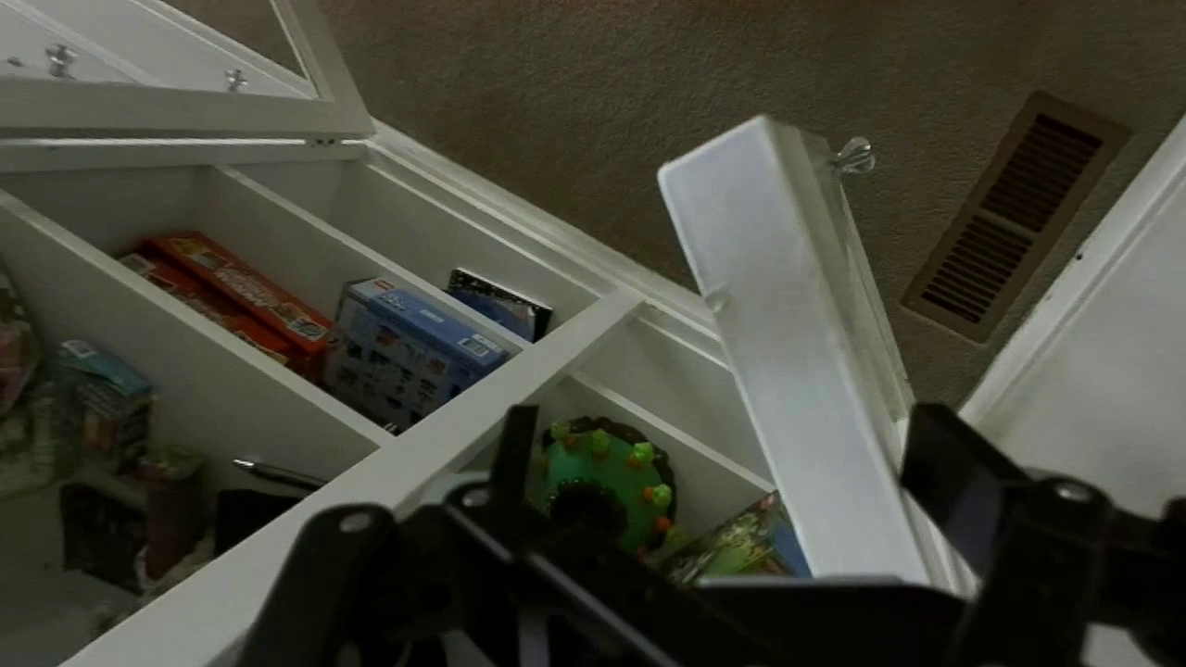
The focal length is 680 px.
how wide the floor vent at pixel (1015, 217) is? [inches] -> 5.4
